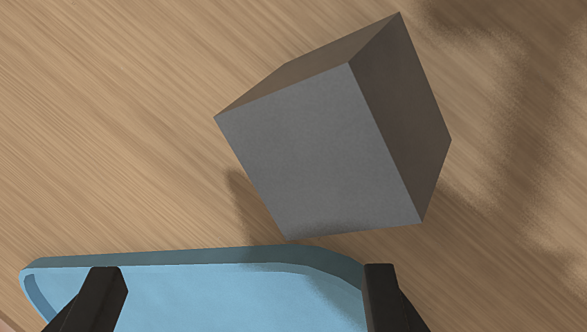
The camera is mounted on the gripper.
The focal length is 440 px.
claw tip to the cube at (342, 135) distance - 1.9 inches
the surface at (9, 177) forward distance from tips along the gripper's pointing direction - 5.4 inches
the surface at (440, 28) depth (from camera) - 4.5 inches
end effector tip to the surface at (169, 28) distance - 3.6 inches
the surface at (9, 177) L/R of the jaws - left
